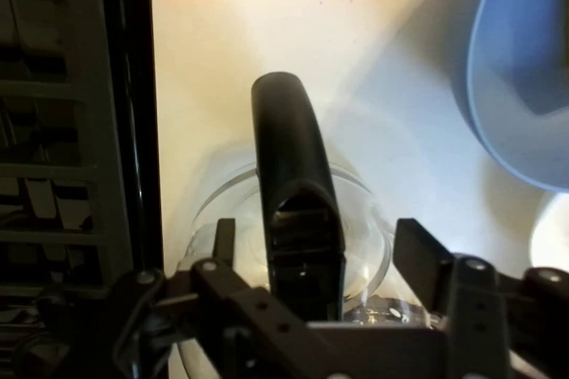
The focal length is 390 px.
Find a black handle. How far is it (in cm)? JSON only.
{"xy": [295, 153], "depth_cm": 14.7}
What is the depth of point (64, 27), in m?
0.197
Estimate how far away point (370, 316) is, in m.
0.326
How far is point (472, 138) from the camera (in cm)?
25.9
